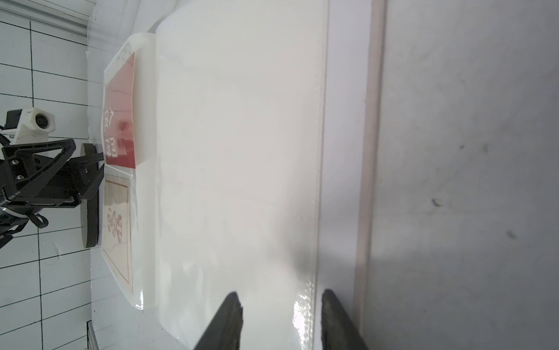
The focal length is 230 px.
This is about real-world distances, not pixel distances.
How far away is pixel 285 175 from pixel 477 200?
0.07 metres

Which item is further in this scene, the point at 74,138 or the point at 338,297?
the point at 74,138

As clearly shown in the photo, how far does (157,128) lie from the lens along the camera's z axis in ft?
0.67

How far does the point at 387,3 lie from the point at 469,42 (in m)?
0.03

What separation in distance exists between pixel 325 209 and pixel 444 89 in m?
0.05

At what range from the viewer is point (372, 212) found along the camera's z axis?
8.2 cm

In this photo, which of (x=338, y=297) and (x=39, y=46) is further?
(x=39, y=46)

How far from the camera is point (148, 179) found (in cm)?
21.1

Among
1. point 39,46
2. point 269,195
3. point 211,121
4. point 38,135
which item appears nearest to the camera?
point 269,195

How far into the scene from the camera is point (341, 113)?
8.8cm

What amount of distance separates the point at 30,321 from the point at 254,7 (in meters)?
0.83

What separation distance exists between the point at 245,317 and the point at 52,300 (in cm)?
74.7

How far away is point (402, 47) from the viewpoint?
7.6 centimetres

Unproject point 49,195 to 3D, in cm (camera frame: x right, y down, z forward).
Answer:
(-31.7, 2.7, 32.2)

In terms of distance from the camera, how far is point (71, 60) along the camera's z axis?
583 millimetres

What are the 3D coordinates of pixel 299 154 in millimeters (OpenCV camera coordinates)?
(9, -8, 101)

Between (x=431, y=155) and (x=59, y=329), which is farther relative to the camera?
(x=59, y=329)

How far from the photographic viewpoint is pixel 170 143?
0.18 meters

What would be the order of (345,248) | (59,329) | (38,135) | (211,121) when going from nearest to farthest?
1. (345,248)
2. (211,121)
3. (38,135)
4. (59,329)

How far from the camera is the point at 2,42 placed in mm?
506

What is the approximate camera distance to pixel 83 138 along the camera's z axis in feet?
1.99

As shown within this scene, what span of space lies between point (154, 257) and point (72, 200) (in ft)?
0.82

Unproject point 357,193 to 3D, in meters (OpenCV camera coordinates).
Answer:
(0.028, 0.006, 0.085)
